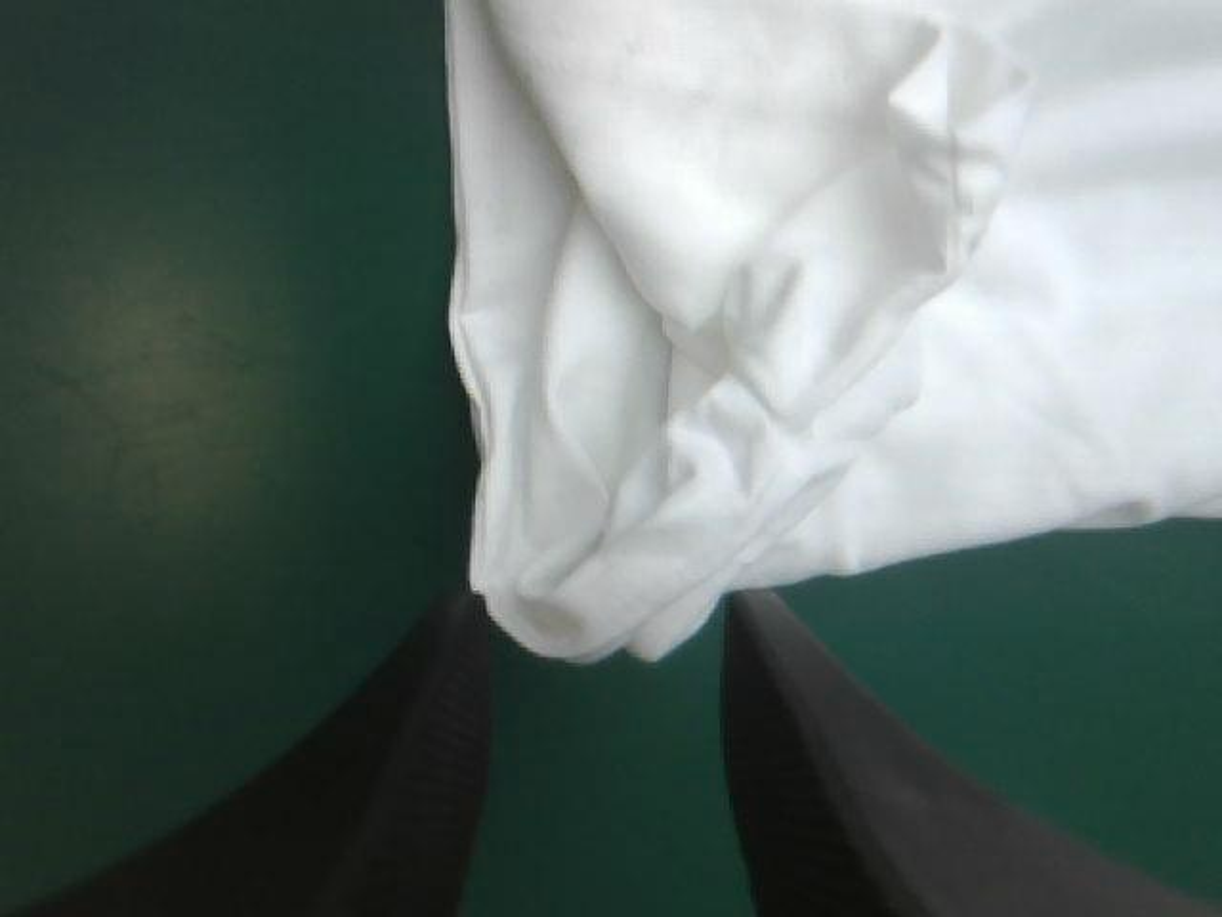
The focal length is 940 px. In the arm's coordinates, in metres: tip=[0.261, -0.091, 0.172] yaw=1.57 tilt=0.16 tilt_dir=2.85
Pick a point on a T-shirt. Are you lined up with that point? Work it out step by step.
T-shirt: at (764, 304)
Where the gripper would land: (588, 466)
Error right in the picture: about 0.029 m
Error up in the picture: about 0.039 m
Picture right, in the arm's axes = (cos(yaw), sin(yaw)) = (cos(1.57), sin(1.57)) = (0.001, 1.000)
Picture up, in the arm's axes = (-sin(yaw), cos(yaw)) = (-1.000, 0.001)
Move = error right * picture right + error up * picture up = 0.029 * (0.001, 1.000) + 0.039 * (-1.000, 0.001) = (-0.039, 0.029) m
New position = tip + move = (0.261, -0.091) + (-0.039, 0.029) = (0.222, -0.062) m
Distance to move = sqrt((-0.039)^2 + 0.029^2) = 0.049 m
Lined up (within 0.02 m)? 0.049 >= 0.02, so no
